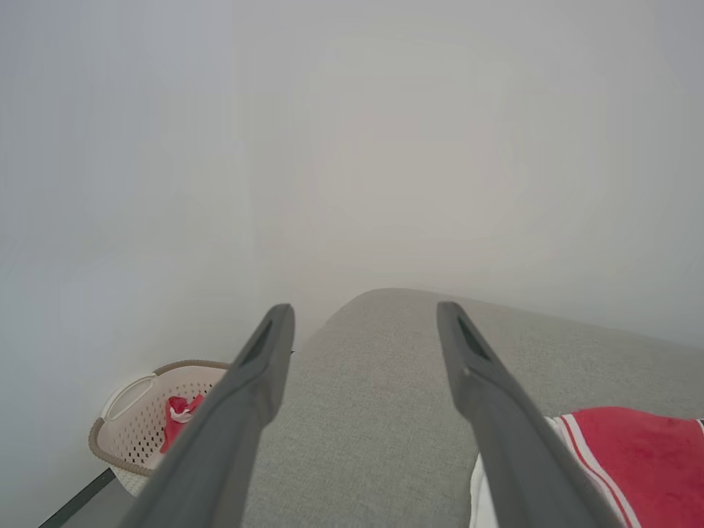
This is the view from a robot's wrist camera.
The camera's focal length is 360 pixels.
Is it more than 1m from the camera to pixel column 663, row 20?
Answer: No.
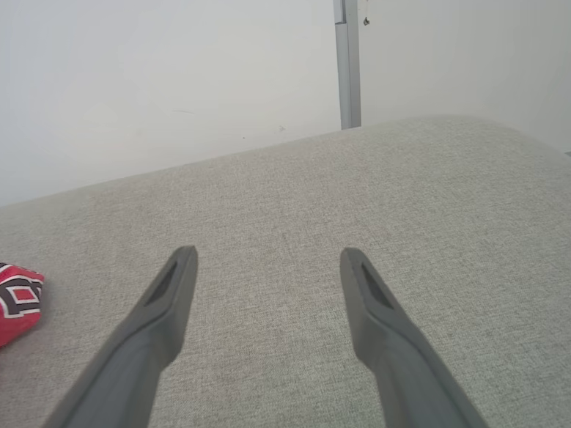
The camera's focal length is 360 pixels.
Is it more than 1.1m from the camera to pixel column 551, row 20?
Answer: No.
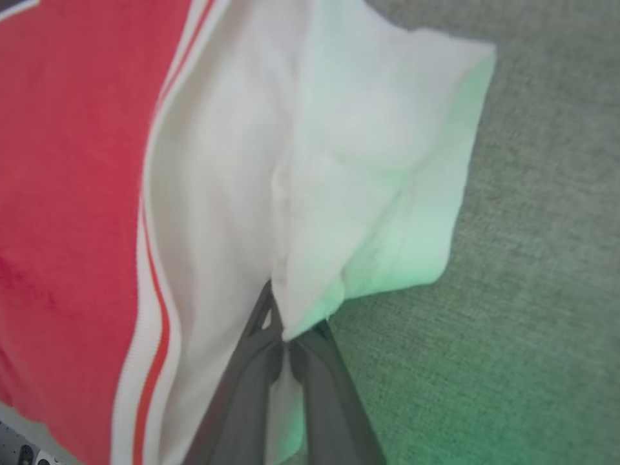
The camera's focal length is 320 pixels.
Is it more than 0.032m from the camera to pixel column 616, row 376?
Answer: Yes.
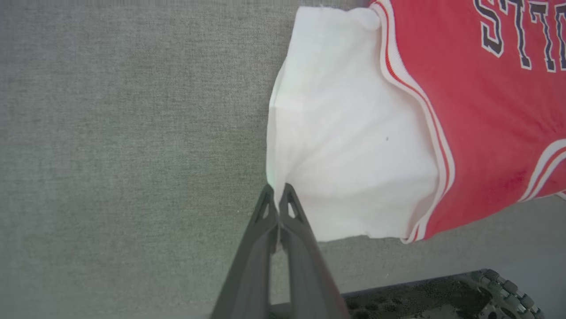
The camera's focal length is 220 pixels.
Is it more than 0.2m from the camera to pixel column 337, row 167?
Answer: No.
